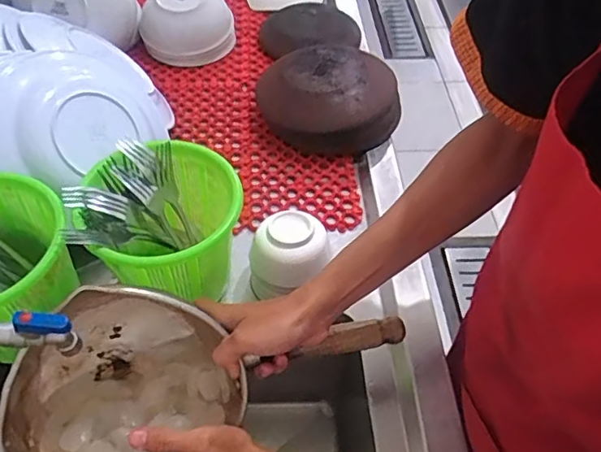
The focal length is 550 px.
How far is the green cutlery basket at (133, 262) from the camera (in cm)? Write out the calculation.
Endpoints: (223, 157), (121, 283)
True size ≈ 17.2 cm
Size in the image = √((223 − 121)² + (283 − 157)²) = 162 px
Distance from the camera = focal length × true size ÷ size in the image = 550 × 17.2 ÷ 162 = 58.4 cm
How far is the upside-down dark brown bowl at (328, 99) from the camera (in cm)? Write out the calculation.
Endpoints: (255, 98), (400, 99)
True size ≈ 20.6 cm
Size in the image = √((400 − 255)² + (99 − 98)²) = 145 px
Distance from the camera = focal length × true size ÷ size in the image = 550 × 20.6 ÷ 145 = 78.1 cm
